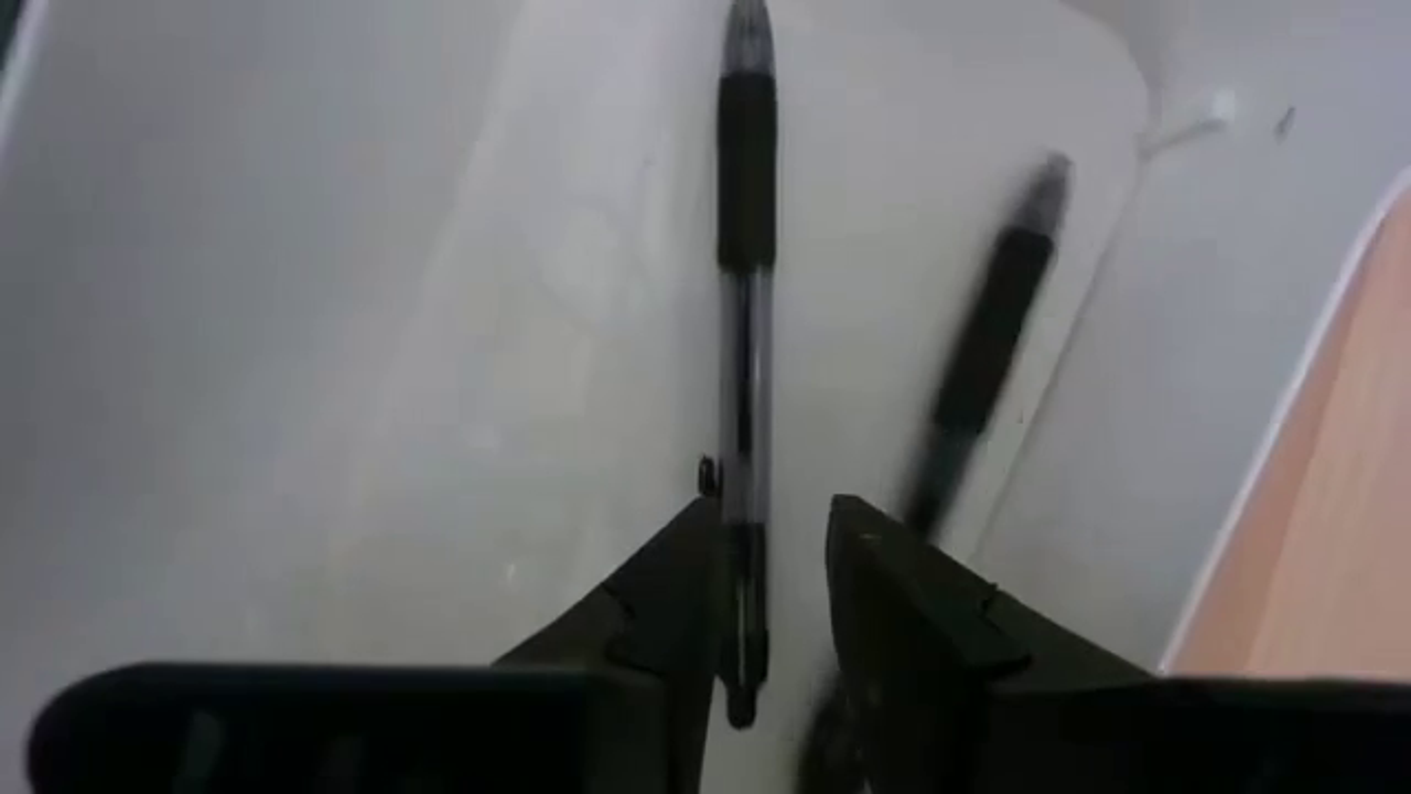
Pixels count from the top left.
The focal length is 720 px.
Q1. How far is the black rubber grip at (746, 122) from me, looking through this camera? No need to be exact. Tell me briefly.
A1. 5 inches or so.

